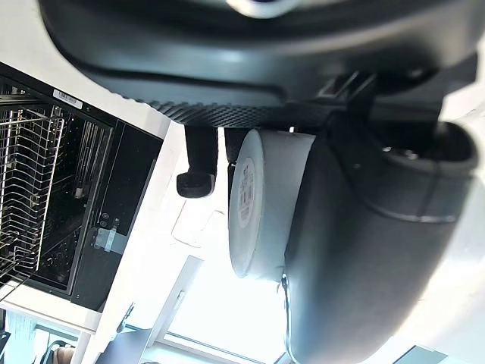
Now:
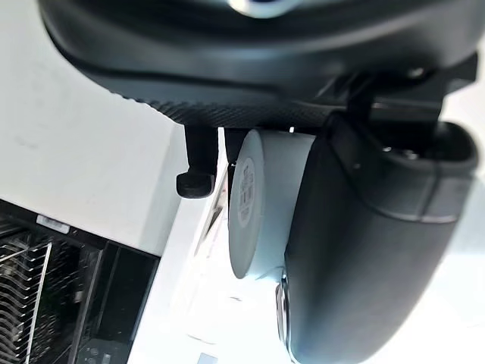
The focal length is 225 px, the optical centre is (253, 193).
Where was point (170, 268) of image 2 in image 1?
[171, 142]
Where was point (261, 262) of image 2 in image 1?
moved
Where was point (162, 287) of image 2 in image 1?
[164, 157]
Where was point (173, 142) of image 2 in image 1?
hidden
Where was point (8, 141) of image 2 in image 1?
[27, 17]
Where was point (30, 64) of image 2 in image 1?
out of view
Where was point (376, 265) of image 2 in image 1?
on the gripper
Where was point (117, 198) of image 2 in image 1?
hidden
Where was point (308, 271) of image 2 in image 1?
on the gripper
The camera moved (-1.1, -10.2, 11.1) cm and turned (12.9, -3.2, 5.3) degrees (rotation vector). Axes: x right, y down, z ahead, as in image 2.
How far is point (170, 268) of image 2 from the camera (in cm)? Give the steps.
Same point in image 1: (171, 142)
Lens distortion: small
With the camera's turn undone = (171, 142) rotated by (-12.9, 3.2, -5.3) degrees = (185, 201)
Parallax in y = 201 - 268 = -67 px
Pixels from centre = 201 - 193 = 8 px
Depth = (focal length · move down - pixels from centre · move ahead) / parallax = (225 · (-10.2) - 8 · 11.1) / (-67) = (-2295 - 88.8) / (-67) = -2383.8 / (-67) = 35.6 cm
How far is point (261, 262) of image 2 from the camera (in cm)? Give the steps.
Same point in image 1: it moved, so can't triangulate
Estimated depth ≈ 7.8 cm
